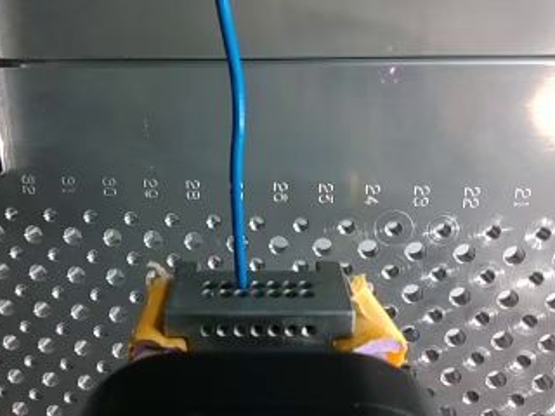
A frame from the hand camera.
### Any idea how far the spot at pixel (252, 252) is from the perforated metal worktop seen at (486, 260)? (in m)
0.102 meters

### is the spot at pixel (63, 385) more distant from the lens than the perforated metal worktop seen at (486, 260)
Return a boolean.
true

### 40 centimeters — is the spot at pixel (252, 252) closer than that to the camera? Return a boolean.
true

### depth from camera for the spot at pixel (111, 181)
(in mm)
239 millimeters

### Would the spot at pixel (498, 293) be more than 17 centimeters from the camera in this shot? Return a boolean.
true

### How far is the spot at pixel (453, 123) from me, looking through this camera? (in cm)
21.8 centimeters

